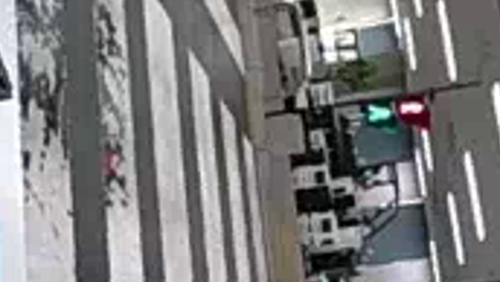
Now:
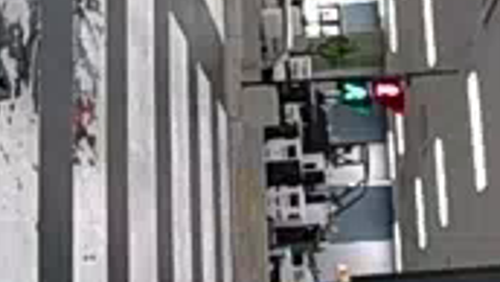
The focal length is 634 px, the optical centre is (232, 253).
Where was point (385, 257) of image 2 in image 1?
[423, 275]
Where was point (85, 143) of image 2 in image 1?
[116, 185]
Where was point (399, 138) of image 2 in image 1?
[427, 155]
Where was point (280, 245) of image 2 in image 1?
[316, 272]
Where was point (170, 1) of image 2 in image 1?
[188, 40]
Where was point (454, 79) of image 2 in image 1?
[479, 91]
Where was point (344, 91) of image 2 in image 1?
[368, 113]
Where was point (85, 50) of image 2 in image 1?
[111, 95]
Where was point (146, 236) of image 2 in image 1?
[182, 273]
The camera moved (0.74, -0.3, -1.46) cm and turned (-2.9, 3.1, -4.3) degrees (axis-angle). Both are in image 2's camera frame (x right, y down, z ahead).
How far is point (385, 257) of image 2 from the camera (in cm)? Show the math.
Same point in image 1: (423, 275)
Lens distortion: small
Corrected for the turn = (423, 275) rotated by (2.9, -3.1, 4.3) degrees = (385, 256)
Shift in y = 256 - 257 = -1 px, too small to triangulate
Depth ≈ 733.5 cm
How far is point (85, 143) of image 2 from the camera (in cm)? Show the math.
Same point in image 1: (116, 185)
Lens distortion: small
Corrected for the turn = (116, 185) rotated by (2.9, -3.1, 4.3) degrees = (86, 141)
Shift in y = 141 - 143 = -2 px, too small to triangulate
Depth ≈ 297.6 cm
